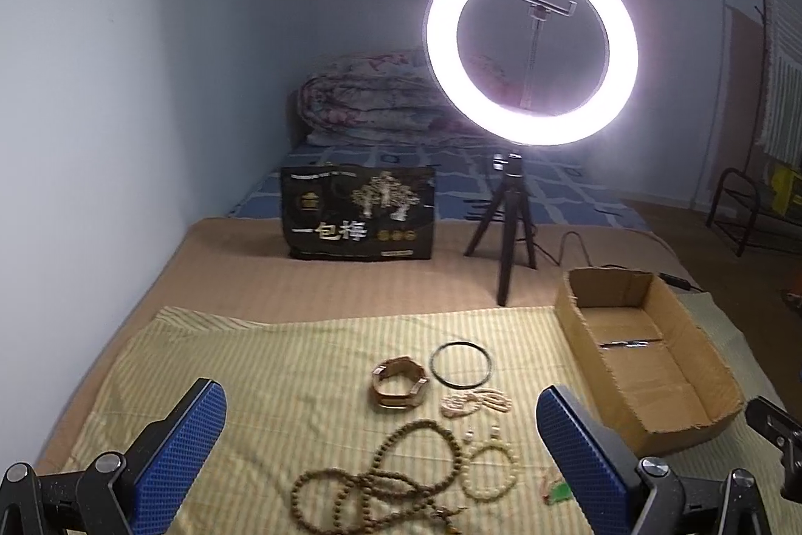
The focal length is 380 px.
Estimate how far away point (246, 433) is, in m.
0.33
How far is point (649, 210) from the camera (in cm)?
158.8
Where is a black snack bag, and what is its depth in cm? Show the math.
Location: (358, 213)
Edge pixels: (281, 213), (434, 213)
Span in the image = 434 - 281 = 153 px
Physical span ~ 23.1 cm
Depth = focal length * physical span / span in the image = 380 * 23.1 / 153 = 57.4 cm
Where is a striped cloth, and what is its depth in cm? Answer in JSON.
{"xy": [293, 425], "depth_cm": 34.0}
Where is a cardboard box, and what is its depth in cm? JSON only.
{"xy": [668, 394], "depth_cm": 32.6}
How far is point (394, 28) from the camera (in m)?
1.27
